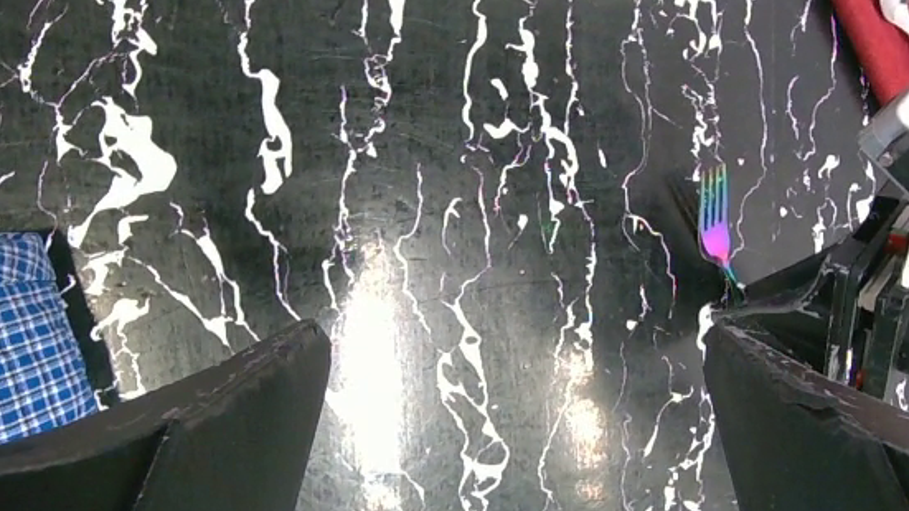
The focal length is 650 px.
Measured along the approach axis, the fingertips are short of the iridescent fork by one hundred eighty-one millimetres.
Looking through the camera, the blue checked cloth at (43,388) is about two hundred ten millimetres away.
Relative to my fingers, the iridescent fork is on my right.
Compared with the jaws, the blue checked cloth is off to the left.
